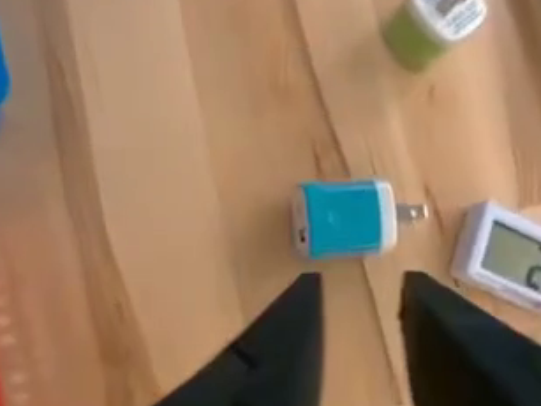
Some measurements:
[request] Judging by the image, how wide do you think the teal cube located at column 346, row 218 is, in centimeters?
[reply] 2.8 centimeters
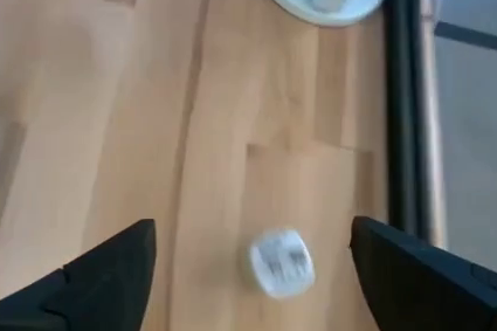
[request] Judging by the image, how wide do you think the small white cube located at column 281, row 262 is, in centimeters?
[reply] 3.2 centimeters
